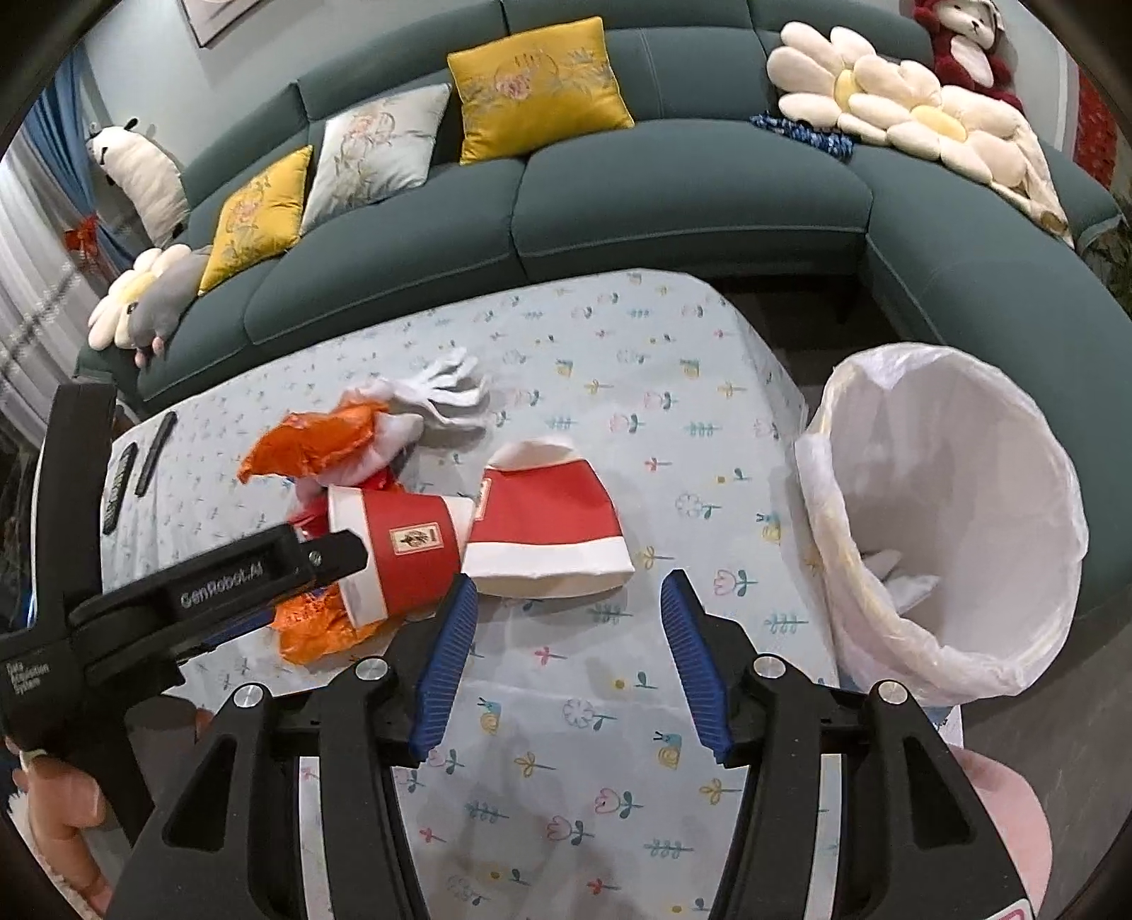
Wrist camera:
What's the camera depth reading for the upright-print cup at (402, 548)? About 21.9 centimeters
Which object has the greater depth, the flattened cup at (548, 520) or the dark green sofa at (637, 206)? The dark green sofa
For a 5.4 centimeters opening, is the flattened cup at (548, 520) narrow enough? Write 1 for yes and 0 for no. 0
